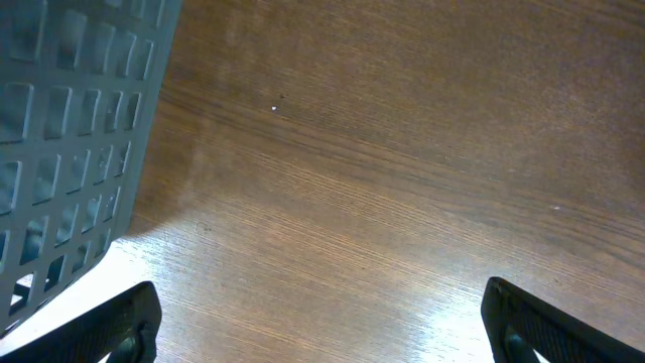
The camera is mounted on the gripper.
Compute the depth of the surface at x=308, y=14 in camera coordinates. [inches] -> 10.2
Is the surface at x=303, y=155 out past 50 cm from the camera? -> no
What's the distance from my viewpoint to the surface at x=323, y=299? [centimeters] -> 30.1
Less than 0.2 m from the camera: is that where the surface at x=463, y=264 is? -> no
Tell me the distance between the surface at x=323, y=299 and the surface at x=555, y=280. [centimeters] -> 20.3
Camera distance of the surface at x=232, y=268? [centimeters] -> 30.3
